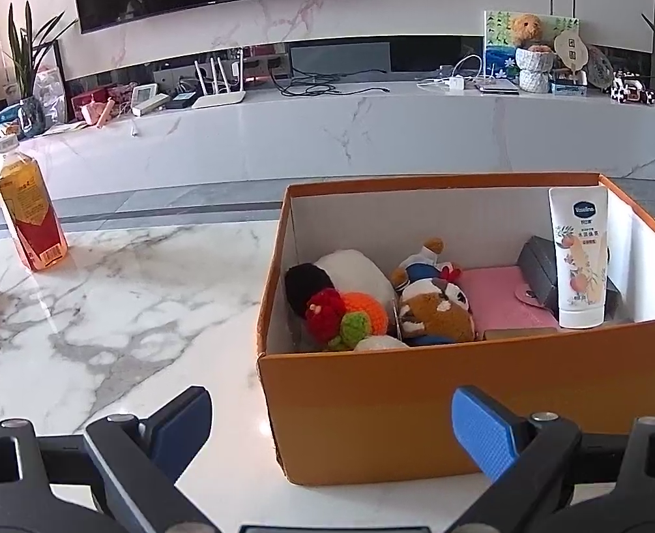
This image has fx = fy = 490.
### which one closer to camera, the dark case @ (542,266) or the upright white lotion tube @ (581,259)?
the upright white lotion tube

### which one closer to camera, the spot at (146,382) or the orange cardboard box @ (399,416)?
the orange cardboard box @ (399,416)

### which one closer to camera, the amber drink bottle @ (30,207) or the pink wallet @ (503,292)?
the pink wallet

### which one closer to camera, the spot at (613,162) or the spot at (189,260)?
the spot at (189,260)

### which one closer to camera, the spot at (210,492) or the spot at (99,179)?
the spot at (210,492)

